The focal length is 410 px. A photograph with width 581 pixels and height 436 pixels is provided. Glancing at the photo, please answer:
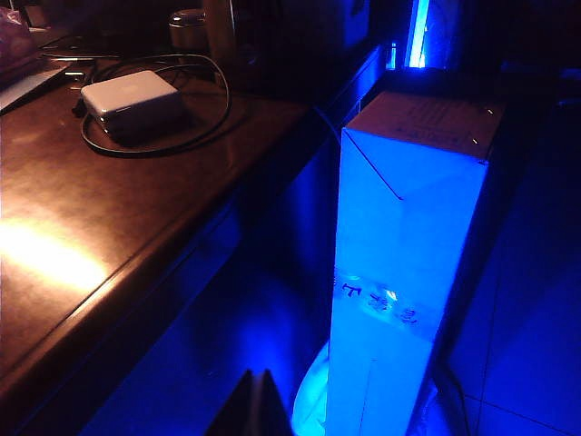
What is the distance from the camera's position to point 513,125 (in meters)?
0.396

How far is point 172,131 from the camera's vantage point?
408 millimetres

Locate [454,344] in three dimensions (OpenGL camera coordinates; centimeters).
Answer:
(39.4, -31.8, -103.1)

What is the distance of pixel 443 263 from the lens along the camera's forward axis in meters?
0.360

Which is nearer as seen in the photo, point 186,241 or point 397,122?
point 186,241

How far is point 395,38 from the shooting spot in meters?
0.642

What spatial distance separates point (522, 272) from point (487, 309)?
0.147m

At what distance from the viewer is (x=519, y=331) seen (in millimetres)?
1013

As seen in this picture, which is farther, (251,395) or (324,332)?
(324,332)

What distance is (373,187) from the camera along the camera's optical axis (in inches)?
13.93

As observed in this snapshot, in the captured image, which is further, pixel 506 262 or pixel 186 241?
pixel 506 262

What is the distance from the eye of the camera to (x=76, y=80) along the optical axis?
53.2 centimetres

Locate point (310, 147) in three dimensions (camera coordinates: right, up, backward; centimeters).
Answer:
(1.6, 7.5, -44.8)

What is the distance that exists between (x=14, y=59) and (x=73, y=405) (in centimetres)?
46.8

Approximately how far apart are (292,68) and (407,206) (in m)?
0.277

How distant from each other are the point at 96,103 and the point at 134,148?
66mm

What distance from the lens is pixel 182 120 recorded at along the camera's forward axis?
42.6 cm

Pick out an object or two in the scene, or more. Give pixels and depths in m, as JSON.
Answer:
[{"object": "power adapter", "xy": [129, 98], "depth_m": 0.402}, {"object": "tall box", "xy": [408, 254], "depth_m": 0.374}]
